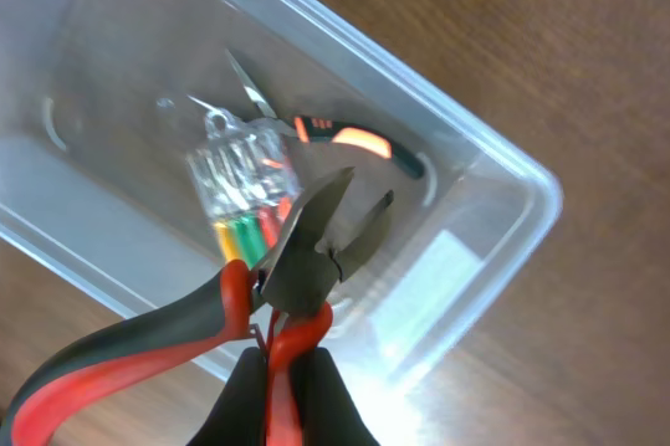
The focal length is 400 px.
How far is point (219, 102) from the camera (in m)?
0.285
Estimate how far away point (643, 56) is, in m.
0.254
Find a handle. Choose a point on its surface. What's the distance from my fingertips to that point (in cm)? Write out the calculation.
Where the fingertips would meet: at (280, 368), depth ≈ 9.5 cm
Handle: at (316, 129), depth ≈ 26.8 cm
Ahead = object depth - fingertip depth = 26.8 - 9.5 = 17.3 cm
Right of the fingertips ≈ 2.4 cm
Down from the fingertips ≈ -9.5 cm
Straight-line distance = sqrt(ahead^2 + right^2 + down^2) = sqrt(17.3^2 + 2.4^2 + (-9.5)^2) = 19.9 cm
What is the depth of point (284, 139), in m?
0.284
